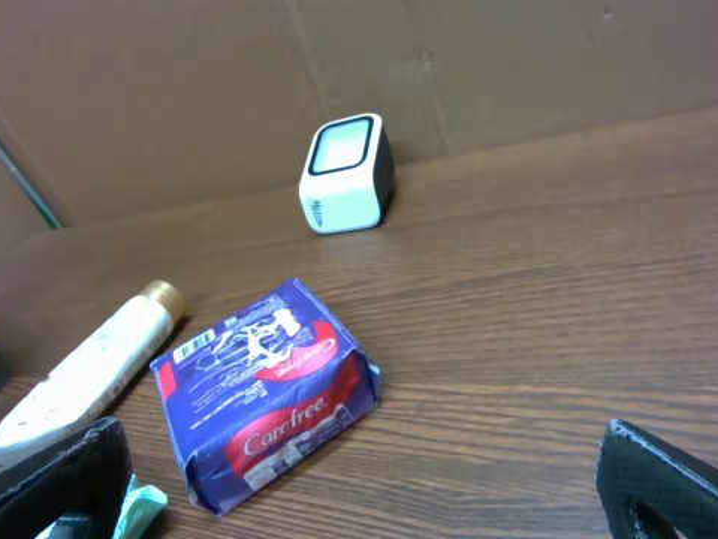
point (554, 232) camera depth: 16.5 inches.
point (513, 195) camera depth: 19.4 inches.
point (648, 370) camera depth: 11.0 inches.
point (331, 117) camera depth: 26.0 inches.
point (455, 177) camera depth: 22.4 inches.
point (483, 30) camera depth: 21.0 inches.
